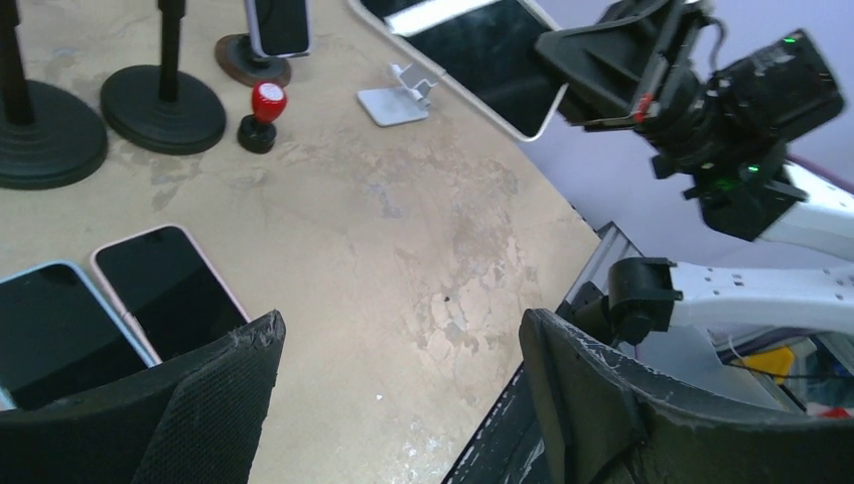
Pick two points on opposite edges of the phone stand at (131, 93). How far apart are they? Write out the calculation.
Physical span ≈ 9.2 cm
Endpoints: (101, 105), (187, 73)
Span in the image = √((187 - 101)² + (105 - 73)²) = 92 px
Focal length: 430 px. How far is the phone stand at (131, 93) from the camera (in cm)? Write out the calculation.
Distance = focal length × physical span / span in the image = 430 × 9.2 / 92 = 43.0 cm
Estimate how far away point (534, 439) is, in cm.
47.4
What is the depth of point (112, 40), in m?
0.460
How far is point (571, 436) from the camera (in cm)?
11.2
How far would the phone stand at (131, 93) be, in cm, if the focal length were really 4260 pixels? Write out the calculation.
Distance = focal length × physical span / span in the image = 4260 × 9.2 / 92 = 426.0 cm
